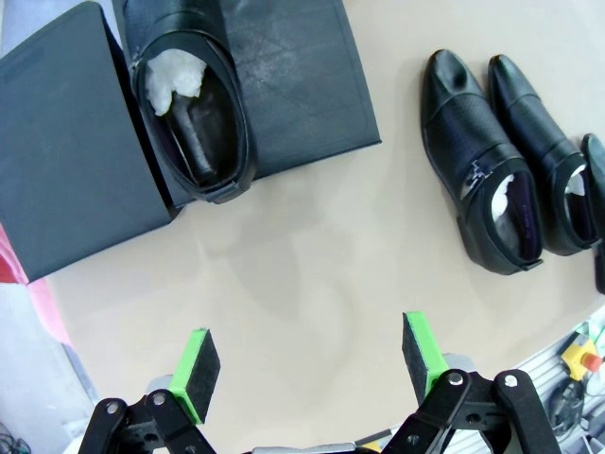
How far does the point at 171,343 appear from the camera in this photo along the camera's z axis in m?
0.39

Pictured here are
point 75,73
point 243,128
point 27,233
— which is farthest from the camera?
point 27,233

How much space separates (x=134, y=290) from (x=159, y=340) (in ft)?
0.23

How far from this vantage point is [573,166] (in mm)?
301

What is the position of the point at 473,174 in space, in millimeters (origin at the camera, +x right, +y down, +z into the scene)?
(178, -62, 329)

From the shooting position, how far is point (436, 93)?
35.7cm

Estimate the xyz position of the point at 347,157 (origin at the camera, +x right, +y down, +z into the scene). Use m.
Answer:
(0.049, -0.087, 0.384)

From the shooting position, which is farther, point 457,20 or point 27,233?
point 457,20

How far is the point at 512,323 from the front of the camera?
1.373 ft

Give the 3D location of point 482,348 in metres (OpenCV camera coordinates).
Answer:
(0.250, 0.161, 0.419)

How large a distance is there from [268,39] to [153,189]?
0.584ft

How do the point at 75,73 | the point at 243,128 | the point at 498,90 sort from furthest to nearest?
1. the point at 498,90
2. the point at 75,73
3. the point at 243,128

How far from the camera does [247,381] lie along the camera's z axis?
403mm

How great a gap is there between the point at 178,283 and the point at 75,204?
5.99 inches

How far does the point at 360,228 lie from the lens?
0.39 m

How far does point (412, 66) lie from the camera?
37.7 centimetres

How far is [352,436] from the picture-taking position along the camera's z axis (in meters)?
0.42

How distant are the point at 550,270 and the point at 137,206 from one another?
54.5 centimetres

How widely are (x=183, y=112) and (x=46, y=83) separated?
0.546 ft

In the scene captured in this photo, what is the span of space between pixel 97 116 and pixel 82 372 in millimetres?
1560

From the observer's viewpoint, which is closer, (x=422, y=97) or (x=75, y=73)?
(x=75, y=73)

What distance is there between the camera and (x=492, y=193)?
1.021 ft

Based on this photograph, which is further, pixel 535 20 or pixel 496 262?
pixel 535 20
